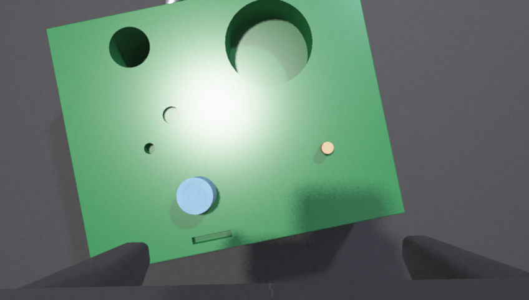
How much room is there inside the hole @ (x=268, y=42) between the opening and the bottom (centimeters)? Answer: 2.9cm.
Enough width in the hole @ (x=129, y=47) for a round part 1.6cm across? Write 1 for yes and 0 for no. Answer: 1
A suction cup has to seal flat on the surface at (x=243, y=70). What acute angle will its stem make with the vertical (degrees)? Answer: 0 deg.
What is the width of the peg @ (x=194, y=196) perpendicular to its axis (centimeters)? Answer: 2.1cm.
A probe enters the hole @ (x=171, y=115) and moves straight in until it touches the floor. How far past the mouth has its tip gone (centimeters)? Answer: 0.3cm.
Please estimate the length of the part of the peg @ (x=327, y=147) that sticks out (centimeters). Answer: 0.8cm.
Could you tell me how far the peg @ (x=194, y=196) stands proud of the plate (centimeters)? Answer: 1.5cm.
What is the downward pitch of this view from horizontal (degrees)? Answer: 89 deg.
